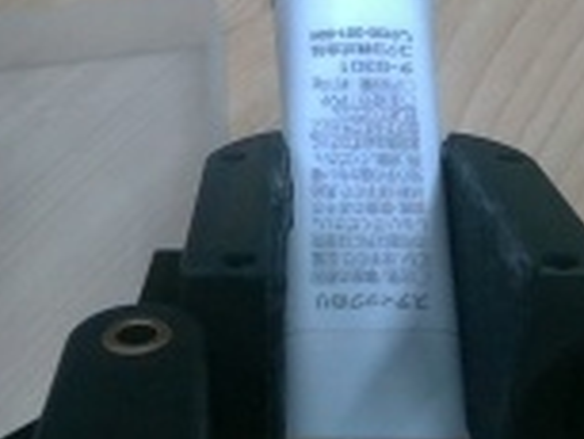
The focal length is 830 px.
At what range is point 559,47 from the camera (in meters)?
0.208

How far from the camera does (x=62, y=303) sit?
18.7cm

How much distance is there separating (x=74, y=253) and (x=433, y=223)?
118mm

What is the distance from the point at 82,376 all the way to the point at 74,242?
0.131 metres

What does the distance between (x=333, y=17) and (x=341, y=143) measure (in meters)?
0.021

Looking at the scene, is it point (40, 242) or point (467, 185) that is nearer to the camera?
point (467, 185)

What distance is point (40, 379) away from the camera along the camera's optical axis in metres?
0.179

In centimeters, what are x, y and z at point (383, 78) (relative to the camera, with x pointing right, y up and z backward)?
(1.2, 1.8, -10.5)

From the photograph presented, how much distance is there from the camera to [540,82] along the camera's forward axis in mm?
203

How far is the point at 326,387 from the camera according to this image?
3.54 inches

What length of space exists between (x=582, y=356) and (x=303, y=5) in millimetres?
60

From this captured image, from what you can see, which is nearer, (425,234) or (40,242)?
(425,234)

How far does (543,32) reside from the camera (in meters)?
0.211

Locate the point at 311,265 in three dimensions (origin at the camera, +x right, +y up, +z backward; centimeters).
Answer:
(0.2, -0.5, -9.4)

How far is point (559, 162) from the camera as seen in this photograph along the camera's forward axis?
192mm

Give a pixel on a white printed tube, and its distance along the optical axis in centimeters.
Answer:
[356, 131], 10.0 centimeters

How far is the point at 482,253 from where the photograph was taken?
0.086 metres

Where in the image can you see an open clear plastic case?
(32, 104)

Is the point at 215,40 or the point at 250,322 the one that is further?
the point at 215,40
